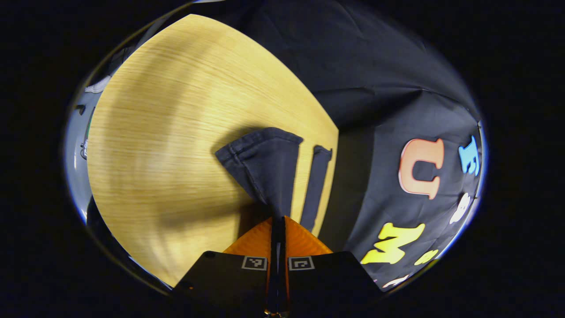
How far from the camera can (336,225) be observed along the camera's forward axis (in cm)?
60.9

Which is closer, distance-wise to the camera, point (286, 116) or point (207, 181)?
point (207, 181)

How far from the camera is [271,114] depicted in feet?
0.63

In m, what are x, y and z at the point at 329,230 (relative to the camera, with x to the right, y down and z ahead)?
(0.252, 0.413, 0.631)

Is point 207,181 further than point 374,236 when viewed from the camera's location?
No

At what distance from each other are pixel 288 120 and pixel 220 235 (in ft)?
0.73

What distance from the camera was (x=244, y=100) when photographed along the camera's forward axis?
145mm

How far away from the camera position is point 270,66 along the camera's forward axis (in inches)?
6.56

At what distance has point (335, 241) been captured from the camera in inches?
23.82

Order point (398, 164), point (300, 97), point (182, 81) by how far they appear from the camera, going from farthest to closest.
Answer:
point (398, 164)
point (300, 97)
point (182, 81)

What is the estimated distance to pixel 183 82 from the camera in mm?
80

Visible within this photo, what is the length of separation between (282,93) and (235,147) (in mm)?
140

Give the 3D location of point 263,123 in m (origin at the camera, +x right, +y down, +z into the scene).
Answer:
(-0.023, -0.056, 0.180)

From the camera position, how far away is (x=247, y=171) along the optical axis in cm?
14.6

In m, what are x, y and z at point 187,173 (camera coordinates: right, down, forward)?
(-0.081, 0.012, 0.103)

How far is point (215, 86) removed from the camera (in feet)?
0.36

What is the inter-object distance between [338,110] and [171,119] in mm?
714

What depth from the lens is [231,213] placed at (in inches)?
5.87

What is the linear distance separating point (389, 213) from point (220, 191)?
2.298 ft

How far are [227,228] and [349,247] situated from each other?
739mm

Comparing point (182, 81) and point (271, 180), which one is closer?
point (182, 81)

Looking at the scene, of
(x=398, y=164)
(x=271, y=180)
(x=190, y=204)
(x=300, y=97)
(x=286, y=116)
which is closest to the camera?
(x=190, y=204)

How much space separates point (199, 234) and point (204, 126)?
0.12 metres
